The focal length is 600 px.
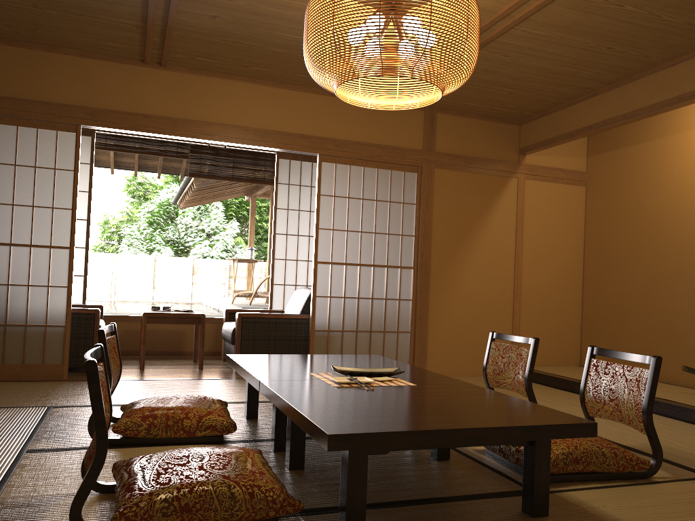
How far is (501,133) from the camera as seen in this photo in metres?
5.85

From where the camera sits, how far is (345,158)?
533 centimetres

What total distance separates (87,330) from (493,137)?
4.05 m

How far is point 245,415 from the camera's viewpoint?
3540mm

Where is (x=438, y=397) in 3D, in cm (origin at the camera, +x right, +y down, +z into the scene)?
(37, 51, 246)

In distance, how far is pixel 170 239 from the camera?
1660 cm

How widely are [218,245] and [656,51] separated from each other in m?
14.6

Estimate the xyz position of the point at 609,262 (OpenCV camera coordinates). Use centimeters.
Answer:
(254, -10, 583)

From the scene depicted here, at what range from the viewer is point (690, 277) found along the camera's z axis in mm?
4978

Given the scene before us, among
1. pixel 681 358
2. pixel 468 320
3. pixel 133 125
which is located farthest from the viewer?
pixel 468 320

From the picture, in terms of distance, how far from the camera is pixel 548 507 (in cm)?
216

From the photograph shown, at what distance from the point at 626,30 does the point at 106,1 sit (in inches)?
128

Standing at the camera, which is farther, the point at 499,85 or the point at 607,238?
the point at 607,238

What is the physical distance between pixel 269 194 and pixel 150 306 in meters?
3.08

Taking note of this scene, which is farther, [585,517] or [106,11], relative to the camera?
[106,11]

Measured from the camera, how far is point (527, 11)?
3.59 metres

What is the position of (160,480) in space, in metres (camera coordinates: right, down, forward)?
(-0.59, 0.66, 1.91)

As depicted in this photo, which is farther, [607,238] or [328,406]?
[607,238]

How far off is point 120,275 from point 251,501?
10899 millimetres

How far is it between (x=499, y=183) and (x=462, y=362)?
1765mm

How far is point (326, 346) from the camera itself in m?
7.93

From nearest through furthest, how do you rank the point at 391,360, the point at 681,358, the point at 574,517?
1. the point at 574,517
2. the point at 391,360
3. the point at 681,358

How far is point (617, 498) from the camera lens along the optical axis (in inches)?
94.3
